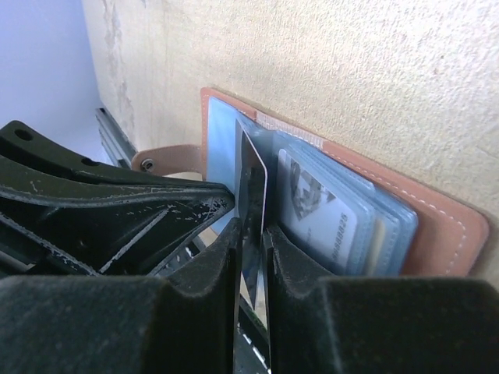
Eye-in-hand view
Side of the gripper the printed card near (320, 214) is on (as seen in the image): right
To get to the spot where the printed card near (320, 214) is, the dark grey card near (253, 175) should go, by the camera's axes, 0.023m to the right, 0.015m down and 0.034m back.
